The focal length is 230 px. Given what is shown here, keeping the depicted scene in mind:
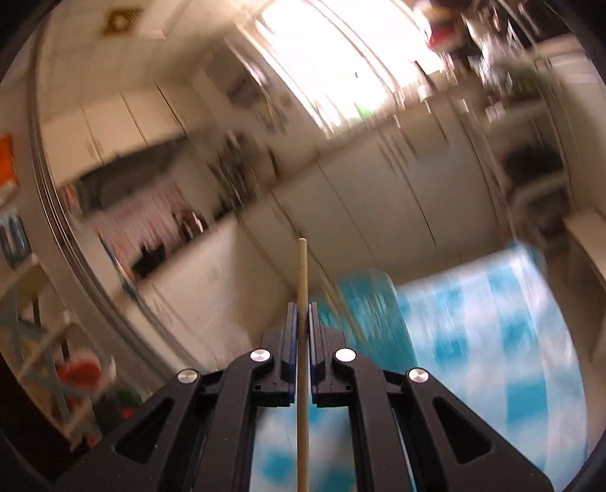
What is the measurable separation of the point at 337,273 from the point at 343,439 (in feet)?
4.34

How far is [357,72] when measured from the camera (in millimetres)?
1282

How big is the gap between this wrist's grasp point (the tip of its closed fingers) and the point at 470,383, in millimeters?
279

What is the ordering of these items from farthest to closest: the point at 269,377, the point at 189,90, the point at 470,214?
1. the point at 189,90
2. the point at 470,214
3. the point at 269,377

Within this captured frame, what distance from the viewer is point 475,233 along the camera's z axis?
3.259ft

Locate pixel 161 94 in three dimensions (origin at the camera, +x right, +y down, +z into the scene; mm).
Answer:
(-1282, -1435, 1442)

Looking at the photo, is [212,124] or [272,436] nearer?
[272,436]

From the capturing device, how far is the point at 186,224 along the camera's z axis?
62.73 inches

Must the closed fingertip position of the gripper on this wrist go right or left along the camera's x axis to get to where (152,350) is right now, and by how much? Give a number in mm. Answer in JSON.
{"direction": "left", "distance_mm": 479}

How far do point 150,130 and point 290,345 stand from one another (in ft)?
6.56

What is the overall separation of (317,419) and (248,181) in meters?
1.97

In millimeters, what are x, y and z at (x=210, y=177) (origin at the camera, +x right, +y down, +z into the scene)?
(-916, -750, 2094)

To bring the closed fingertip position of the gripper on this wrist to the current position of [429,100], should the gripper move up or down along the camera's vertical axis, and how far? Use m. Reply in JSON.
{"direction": "up", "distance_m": 0.718}

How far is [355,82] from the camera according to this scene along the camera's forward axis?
1335 millimetres

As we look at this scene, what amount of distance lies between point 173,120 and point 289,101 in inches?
39.26

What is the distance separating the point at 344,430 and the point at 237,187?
6.724 feet

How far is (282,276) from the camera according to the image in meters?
1.80

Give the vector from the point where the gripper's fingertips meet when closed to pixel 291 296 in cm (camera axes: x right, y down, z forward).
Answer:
(-9.4, 30.9, 172.2)

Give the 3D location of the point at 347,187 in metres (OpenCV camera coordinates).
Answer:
(0.235, -0.353, 1.194)

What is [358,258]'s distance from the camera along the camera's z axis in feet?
4.66

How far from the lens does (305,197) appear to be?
1.34 meters

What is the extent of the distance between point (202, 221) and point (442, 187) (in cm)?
160.1

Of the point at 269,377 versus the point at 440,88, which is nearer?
the point at 269,377

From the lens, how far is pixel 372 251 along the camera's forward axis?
135.2 cm

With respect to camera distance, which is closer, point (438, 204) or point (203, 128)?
point (438, 204)

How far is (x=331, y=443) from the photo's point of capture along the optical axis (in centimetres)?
26.1

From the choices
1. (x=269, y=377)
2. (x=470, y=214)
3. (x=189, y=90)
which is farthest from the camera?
(x=189, y=90)
